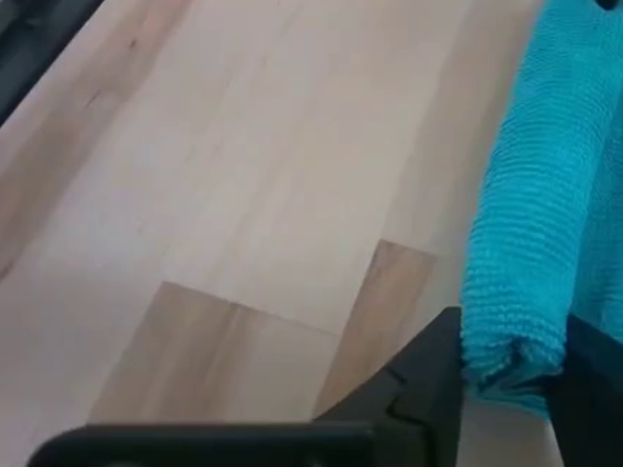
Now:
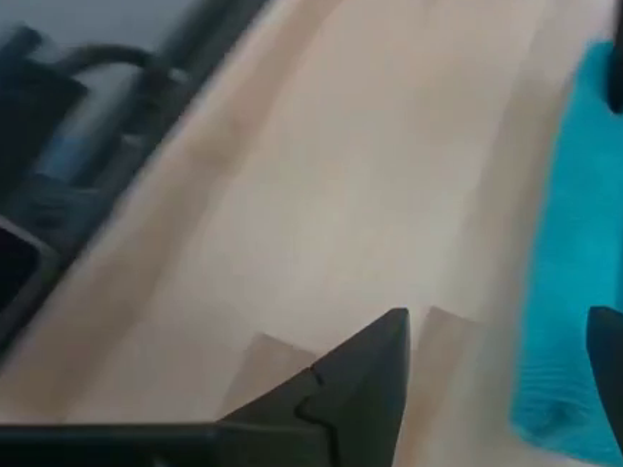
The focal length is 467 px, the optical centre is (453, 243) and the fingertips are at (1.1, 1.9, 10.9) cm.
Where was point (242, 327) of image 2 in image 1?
[143, 276]
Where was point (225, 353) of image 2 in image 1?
[120, 308]
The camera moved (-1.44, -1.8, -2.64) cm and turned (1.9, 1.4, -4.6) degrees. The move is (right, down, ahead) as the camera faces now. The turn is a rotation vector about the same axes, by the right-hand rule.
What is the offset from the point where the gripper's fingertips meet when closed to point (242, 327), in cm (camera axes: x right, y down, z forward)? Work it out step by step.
In image 1: (143, 276)
Lens distortion: small
With the camera's turn undone = (143, 276) rotated by (-1.9, -1.4, 4.6) degrees = (123, 266)
Parallax in x = 123 - 242 = -119 px
Pixels from centre = 123 - 453 = -330 px
Depth = (focal length · move right - pixels from centre · move ahead) / parallax = (467 · (-1.44) - (-330) · (-2.64)) / (-119) = (-672.48 - 871.2) / (-119) = -1543.68 / (-119) = 13.0 cm
Right of the camera = (x - centre x) · depth / focal length = (242 - 453) · 13.0 / 467 = -5.9 cm
Down from the camera = (y - centre y) · depth / focal length = (327 - 243) · 13.0 / 467 = 2.3 cm
Offset = (right, down, depth) - fingertips = (-5.9, 2.3, 13.0) - (1.1, 1.9, 10.9) = (-7.0, 0.4, 2.1) cm
If I closed now, would that point be between the fingertips? no
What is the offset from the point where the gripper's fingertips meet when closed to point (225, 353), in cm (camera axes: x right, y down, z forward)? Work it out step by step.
In image 1: (120, 308)
Lens distortion: small
With the camera's turn undone = (120, 308) rotated by (-1.9, -1.4, 4.6) degrees = (96, 297)
Parallax in x = 96 - 225 = -129 px
Pixels from centre = 96 - 453 = -357 px
Depth = (focal length · move right - pixels from centre · move ahead) / parallax = (467 · (-1.44) - (-357) · (-2.64)) / (-129) = (-672.48 - 942.48) / (-129) = -1614.96 / (-129) = 12.5 cm
Right of the camera = (x - centre x) · depth / focal length = (225 - 453) · 12.5 / 467 = -6.1 cm
Down from the camera = (y - centre y) · depth / focal length = (353 - 243) · 12.5 / 467 = 2.9 cm
Offset = (right, down, depth) - fingertips = (-6.1, 2.9, 12.5) - (1.1, 1.9, 10.9) = (-7.2, 1.0, 1.6) cm
If I closed now, would that point be between the fingertips? no
